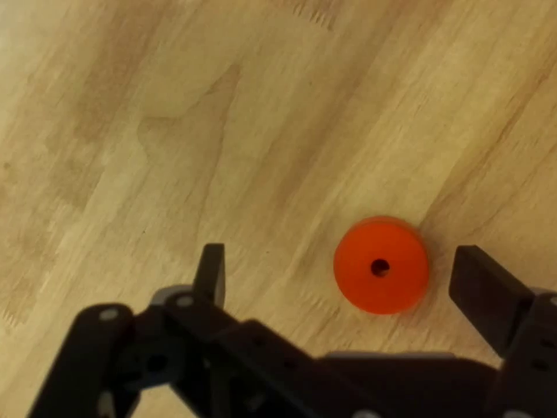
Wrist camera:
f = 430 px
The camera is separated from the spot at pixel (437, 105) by 7.4 inches.
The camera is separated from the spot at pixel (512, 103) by 7.1 inches.
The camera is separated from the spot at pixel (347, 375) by 3.5 inches.
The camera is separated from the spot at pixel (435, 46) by 7.4 inches.
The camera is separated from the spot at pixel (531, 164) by 7.0 inches.
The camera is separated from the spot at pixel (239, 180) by 8.1 inches.
